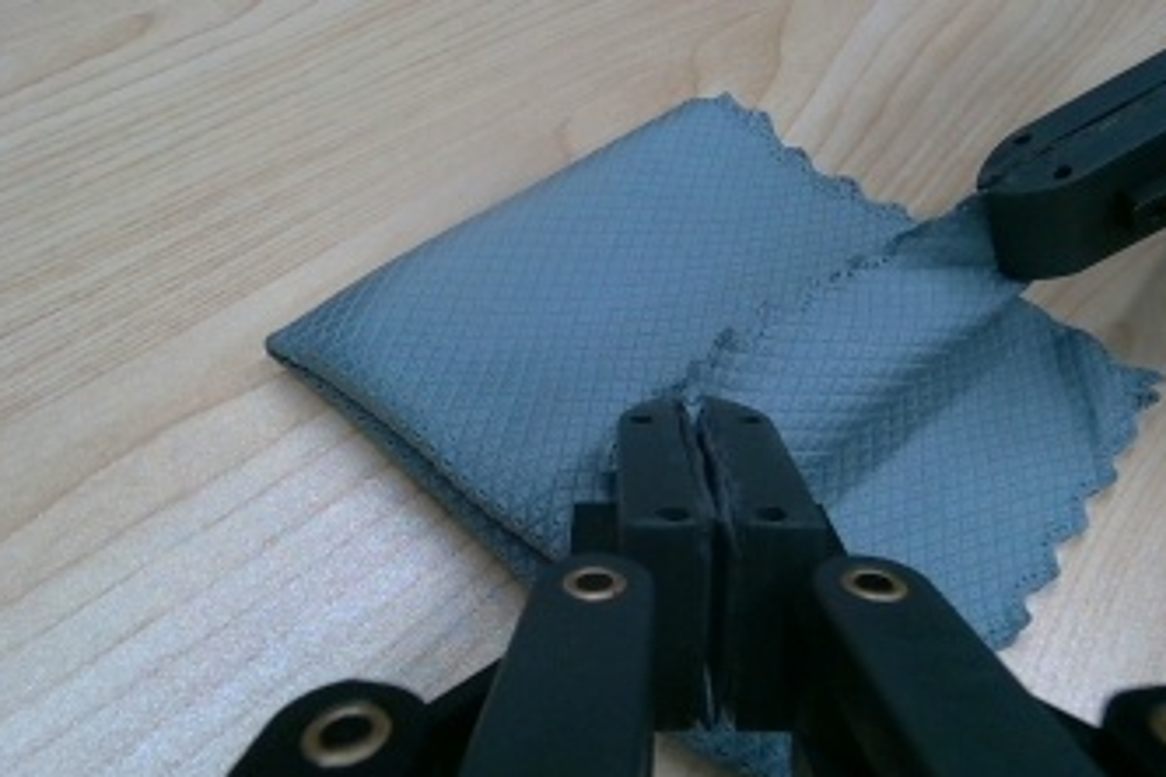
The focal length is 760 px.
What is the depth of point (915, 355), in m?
0.123
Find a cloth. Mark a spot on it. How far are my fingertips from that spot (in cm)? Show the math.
Where the fingertips would meet: pixel (677, 471), depth ≈ 11.4 cm
Cloth: pixel (691, 271), depth ≈ 15.0 cm
Forward = object depth − fingertip depth = 15.0 − 11.4 = 3.6 cm
Right of the fingertips ≈ 0.6 cm
Down from the fingertips ≈ -3.7 cm
Total distance = √(forward² + right² + down²) = √(3.6² + 0.6² + (-3.7)²) = 5.2 cm
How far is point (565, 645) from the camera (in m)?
0.062
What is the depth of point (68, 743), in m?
0.100
